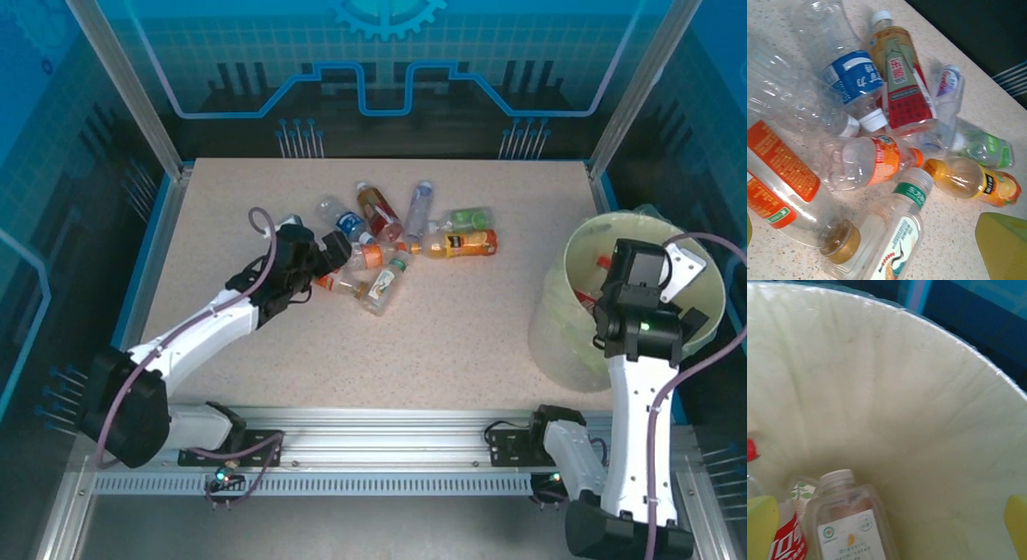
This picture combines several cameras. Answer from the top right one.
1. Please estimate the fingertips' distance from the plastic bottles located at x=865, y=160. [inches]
5.3 in
